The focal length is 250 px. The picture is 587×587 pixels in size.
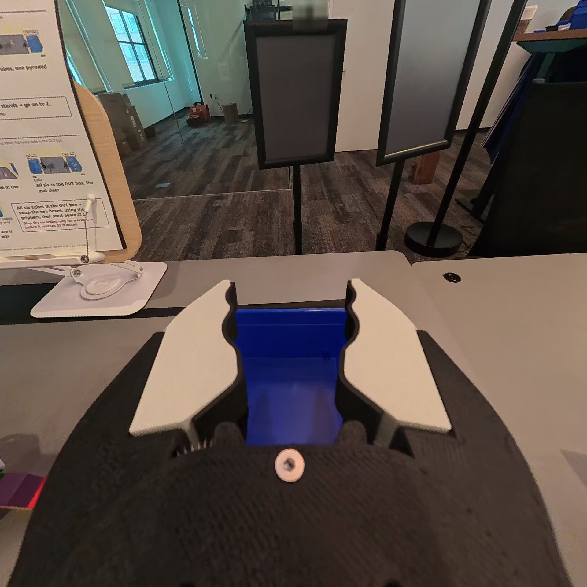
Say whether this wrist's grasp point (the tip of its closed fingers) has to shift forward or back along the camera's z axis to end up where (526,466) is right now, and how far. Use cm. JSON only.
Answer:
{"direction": "back", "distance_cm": 9.2}

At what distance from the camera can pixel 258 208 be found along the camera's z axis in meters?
2.40

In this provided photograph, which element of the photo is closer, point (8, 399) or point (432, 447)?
point (432, 447)

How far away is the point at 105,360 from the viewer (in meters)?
0.40

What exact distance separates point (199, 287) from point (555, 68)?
2.36 meters

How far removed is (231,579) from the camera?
1.47 inches

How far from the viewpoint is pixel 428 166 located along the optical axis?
2.45 m

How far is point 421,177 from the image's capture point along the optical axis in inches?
99.91

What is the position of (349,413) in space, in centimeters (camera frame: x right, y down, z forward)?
(1.7, 3.6, 7.3)

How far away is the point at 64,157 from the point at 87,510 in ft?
1.48

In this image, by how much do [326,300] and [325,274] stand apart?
3.12 inches

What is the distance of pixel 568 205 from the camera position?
696 millimetres

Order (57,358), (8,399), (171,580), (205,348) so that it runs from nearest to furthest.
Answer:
(171,580) < (205,348) < (8,399) < (57,358)

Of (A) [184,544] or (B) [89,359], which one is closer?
(A) [184,544]

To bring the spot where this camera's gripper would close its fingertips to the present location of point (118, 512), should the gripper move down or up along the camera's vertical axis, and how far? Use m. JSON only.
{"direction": "down", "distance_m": 0.045}

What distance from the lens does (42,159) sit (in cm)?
33.1

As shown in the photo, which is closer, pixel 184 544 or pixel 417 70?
pixel 184 544

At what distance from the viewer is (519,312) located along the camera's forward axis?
0.47m

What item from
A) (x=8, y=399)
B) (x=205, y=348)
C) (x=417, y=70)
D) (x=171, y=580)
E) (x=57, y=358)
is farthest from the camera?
(x=417, y=70)

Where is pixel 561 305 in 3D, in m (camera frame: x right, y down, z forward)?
(0.518, 0.023, 0.475)

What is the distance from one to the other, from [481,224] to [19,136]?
2507 mm

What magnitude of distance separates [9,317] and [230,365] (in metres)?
0.67

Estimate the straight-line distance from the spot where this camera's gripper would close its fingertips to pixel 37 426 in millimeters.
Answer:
434

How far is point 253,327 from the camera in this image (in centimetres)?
34.7

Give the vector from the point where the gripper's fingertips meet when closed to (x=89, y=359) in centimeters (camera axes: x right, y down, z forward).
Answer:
(-33.3, 11.5, 25.8)

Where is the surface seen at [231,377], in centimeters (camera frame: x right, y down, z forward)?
(-1.9, 2.5, 7.4)

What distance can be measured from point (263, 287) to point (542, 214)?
2.736 feet
